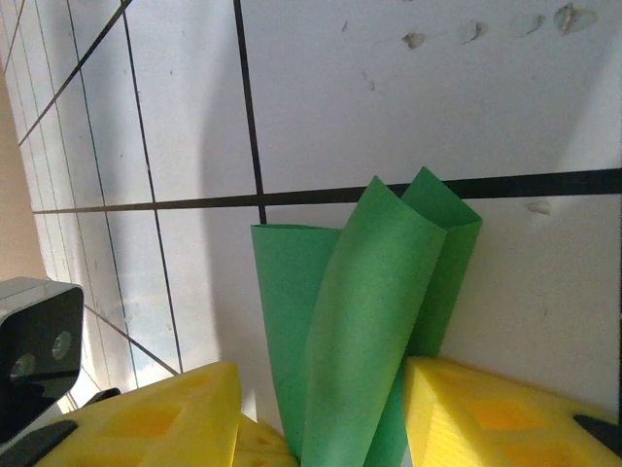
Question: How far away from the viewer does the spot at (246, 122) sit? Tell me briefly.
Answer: Estimated at 0.130m.

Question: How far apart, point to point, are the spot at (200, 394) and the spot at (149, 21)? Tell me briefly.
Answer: Just about 0.169m.

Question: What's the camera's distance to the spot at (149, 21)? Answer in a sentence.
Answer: The depth is 0.171m.

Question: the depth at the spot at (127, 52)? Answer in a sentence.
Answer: I'd say 0.196m.

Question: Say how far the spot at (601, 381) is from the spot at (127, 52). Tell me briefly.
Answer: About 0.229m.

